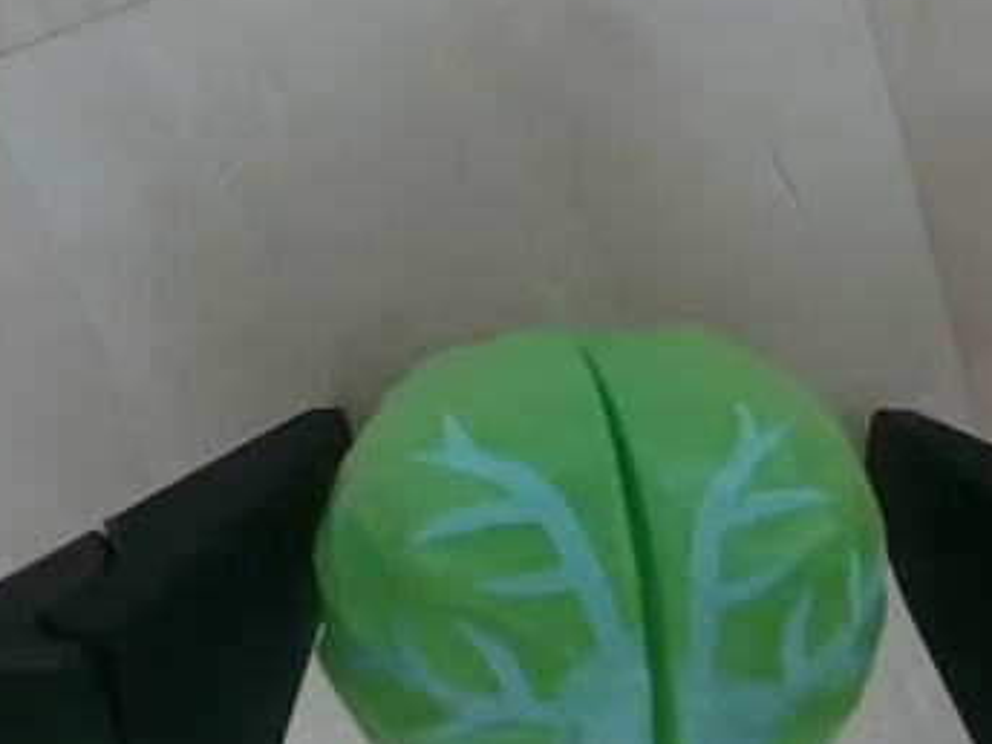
### How far does the camera sit from the green ball?
(1) 73 millimeters (2) 150 millimeters (3) 105 millimeters
(1) 73 millimeters

### Sideways distance, fingertips to the green ball?
4 millimeters left.

